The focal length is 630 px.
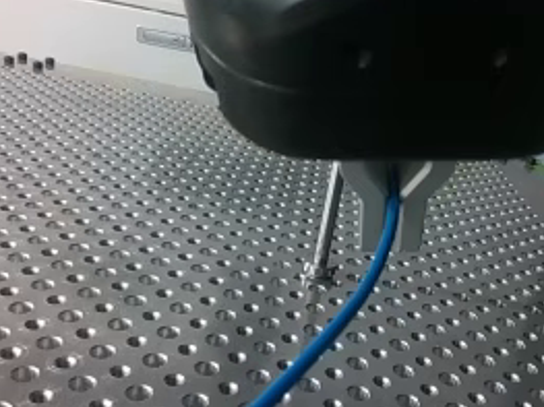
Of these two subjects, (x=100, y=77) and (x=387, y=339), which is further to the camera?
(x=100, y=77)

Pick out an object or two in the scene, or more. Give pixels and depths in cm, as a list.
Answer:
- post (327, 220): 32.4 cm

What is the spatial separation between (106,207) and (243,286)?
11.1cm

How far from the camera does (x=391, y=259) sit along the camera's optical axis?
1.202 ft

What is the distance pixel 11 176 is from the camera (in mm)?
398

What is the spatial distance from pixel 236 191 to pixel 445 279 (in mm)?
159

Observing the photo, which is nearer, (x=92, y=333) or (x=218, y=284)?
(x=92, y=333)

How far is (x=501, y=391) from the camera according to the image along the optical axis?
0.856ft

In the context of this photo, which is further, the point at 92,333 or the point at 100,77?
the point at 100,77

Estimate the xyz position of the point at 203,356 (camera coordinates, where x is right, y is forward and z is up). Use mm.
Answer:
(-27, 254, -61)

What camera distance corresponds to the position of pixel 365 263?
35.7 cm

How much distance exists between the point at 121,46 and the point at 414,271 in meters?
0.91

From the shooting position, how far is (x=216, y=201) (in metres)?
0.41

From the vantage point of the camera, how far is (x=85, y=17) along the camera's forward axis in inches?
44.64

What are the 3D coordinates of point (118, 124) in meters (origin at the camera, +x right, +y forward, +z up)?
(-0.125, 0.537, 0.065)

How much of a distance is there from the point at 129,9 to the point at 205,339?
968mm

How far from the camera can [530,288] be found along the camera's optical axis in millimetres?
358

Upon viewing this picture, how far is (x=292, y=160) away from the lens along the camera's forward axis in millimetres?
523
